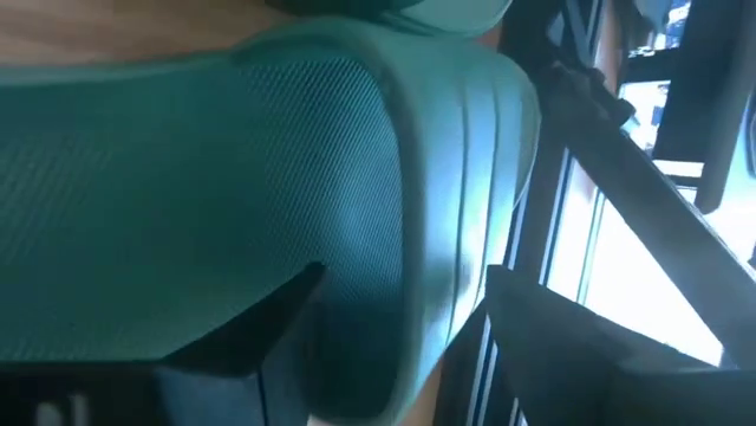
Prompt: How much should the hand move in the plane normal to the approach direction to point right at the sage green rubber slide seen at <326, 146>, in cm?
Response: Shift 2.4 centimeters left and 3.6 centimeters up.

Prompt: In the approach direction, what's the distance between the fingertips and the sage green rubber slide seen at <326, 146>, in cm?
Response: Roughly 0.7 centimeters.

